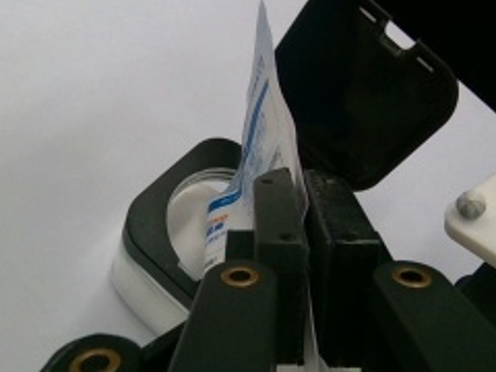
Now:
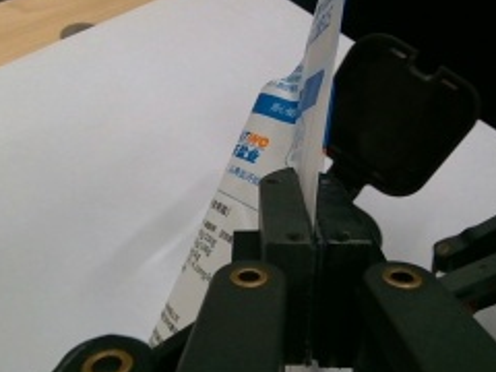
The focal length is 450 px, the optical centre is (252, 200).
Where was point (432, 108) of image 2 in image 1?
[405, 90]
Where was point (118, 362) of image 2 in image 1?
on the gripper
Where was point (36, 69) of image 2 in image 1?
out of view
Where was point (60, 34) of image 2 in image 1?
out of view
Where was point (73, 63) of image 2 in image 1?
out of view
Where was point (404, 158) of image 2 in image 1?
[365, 145]
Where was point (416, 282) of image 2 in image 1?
on the gripper
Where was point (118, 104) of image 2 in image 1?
[59, 34]
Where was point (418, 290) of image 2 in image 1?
on the gripper
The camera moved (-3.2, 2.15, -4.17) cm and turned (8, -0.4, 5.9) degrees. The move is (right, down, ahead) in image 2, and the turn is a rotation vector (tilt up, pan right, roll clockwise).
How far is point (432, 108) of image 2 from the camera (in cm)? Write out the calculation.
In image 1: (405, 90)
Lens distortion: small
Corrected for the turn = (405, 90) rotated by (-8, 0.4, -5.9) degrees = (396, 140)
Shift in x = 396 − 432 = -36 px
Pixels from centre = 396 − 252 = 144 px
Depth = (focal length × move right − pixels from centre × move ahead) ÷ shift = (450 × (-3.2) − 144 × (-4.17)) ÷ (-36) = (-1440 − (-600.48)) ÷ (-36) = -839.52 ÷ (-36) = 23.3 cm
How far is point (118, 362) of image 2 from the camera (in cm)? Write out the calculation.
In image 1: it moves with the camera, so can't triangulate
Depth ≈ 6.1 cm
